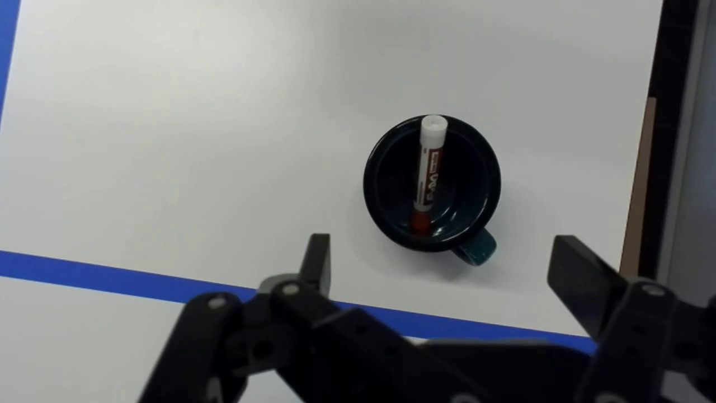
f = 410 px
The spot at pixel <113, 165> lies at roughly 15.2 inches from the camera.
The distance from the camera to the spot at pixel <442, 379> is 2.9 inches.
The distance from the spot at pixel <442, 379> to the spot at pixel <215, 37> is 15.5 inches.
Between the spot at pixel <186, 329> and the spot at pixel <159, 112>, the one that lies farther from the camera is the spot at pixel <159, 112>.
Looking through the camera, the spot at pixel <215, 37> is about 15.2 inches away.
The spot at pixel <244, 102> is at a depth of 15.3 inches.
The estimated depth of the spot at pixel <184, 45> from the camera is 15.1 inches.
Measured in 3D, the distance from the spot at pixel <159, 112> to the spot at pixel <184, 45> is 2.6 inches.
